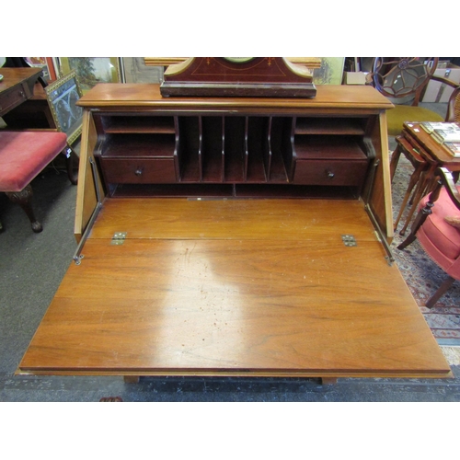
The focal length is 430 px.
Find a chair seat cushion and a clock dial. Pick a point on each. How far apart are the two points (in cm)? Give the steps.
Chair seat cushion: pixel (408, 116), depth ~ 214.7 cm
Clock dial: pixel (238, 60), depth ~ 116.5 cm
Offset in the image plane ~ 87.4 cm
Depth offset = 214.7 - 116.5 = 98.2 cm
Total distance = sqrt(offset in the image plane**2 + depth offset**2) = sqrt(87.4**2 + 98.2**2) = 131.5 cm
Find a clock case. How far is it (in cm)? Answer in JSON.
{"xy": [237, 77], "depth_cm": 118.9}
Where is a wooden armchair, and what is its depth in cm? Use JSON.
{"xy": [406, 88], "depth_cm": 221.3}
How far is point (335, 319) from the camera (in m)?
0.981
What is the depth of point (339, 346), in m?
0.930
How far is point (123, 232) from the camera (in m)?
1.195
